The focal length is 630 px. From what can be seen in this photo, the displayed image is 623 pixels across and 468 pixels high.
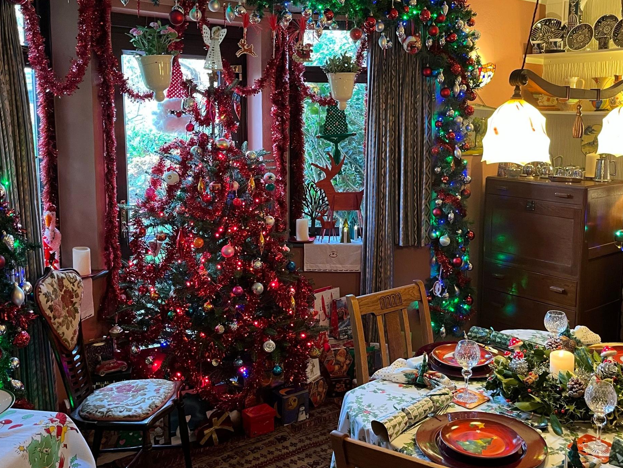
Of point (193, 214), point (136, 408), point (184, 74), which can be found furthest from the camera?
point (184, 74)

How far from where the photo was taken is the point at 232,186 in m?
3.39

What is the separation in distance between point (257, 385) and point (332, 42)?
2306mm

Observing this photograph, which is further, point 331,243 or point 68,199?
point 331,243

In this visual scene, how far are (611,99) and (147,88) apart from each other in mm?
3123

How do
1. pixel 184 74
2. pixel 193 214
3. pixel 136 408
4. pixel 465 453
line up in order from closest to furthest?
1. pixel 465 453
2. pixel 136 408
3. pixel 193 214
4. pixel 184 74

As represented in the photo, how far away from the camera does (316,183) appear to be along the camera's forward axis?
420cm

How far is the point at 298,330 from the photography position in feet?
11.8

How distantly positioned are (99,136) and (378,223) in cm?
179

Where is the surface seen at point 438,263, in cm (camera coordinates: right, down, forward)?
(89, 20, 436)

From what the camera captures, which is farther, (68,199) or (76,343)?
(68,199)

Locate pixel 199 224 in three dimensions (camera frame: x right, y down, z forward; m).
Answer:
(-0.58, -0.05, 3.35)

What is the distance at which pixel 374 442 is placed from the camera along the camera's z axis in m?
1.93

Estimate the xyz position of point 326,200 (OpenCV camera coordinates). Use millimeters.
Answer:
(106, -234, 4315)

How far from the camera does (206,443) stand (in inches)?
137

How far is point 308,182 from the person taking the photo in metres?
4.31

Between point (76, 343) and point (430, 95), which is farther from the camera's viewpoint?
point (430, 95)

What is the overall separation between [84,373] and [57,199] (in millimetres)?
1008

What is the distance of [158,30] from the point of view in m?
3.27

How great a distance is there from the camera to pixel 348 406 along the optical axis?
84.6 inches

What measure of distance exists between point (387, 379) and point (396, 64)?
8.04 feet

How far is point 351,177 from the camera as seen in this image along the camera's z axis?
4448 millimetres

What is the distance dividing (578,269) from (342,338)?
1.61 m
